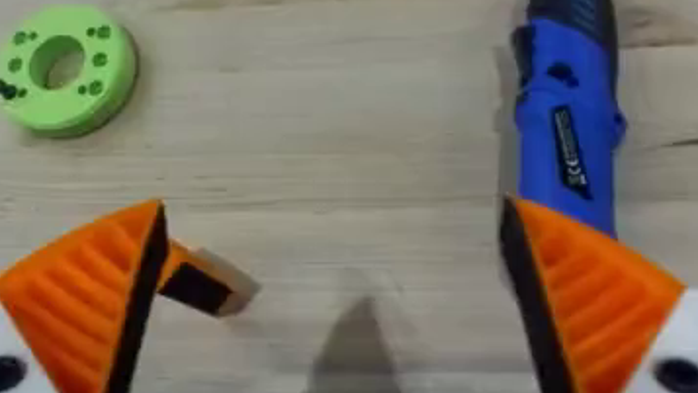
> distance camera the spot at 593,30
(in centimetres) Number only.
37.9
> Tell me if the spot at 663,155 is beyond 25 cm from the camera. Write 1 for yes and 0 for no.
1
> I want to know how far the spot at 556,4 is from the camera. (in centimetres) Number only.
38.8
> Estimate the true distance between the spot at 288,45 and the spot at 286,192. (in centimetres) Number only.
9.6
